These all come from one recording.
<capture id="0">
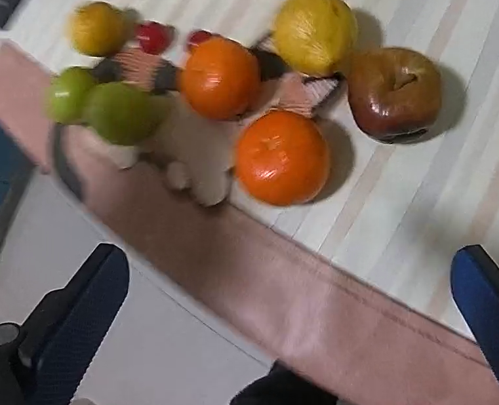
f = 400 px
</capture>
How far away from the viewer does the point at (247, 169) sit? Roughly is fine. 27 centimeters
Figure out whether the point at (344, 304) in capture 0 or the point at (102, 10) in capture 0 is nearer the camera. The point at (344, 304) in capture 0
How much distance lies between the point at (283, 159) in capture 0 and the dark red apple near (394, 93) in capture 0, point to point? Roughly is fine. 8 centimeters
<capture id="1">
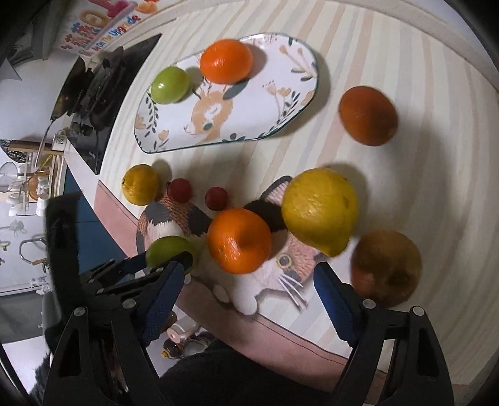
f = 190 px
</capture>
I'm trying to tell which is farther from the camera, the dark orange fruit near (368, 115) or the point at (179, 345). The point at (179, 345)
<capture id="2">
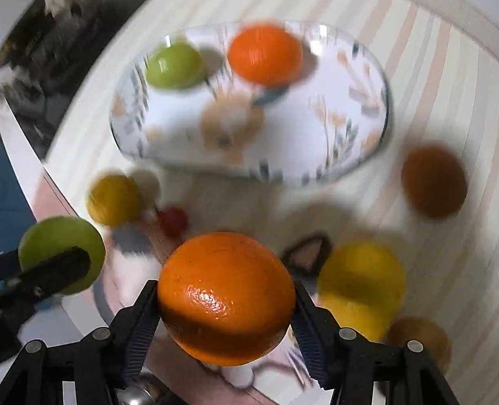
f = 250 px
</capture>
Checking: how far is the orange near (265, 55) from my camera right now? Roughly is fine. 17 centimeters
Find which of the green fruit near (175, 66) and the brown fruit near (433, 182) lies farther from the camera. The green fruit
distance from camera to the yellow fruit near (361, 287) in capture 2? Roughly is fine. 13 centimeters
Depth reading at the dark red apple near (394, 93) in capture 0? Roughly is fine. 23 centimeters
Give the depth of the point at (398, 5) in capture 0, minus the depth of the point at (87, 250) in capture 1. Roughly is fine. -71 centimeters
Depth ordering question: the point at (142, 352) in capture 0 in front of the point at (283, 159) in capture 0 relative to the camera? Nope
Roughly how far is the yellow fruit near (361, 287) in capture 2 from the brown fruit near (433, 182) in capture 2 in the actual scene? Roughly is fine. 9 centimeters
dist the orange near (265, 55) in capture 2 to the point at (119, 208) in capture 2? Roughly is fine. 18 centimeters
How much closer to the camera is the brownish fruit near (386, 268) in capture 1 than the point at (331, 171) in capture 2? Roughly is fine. 6 centimeters
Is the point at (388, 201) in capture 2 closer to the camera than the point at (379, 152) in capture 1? Nope
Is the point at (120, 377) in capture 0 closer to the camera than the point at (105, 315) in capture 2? Nope
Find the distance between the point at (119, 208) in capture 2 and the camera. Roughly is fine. 21 centimeters
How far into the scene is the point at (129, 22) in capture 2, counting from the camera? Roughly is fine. 31 centimeters
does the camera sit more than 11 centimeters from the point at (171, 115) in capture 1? Yep
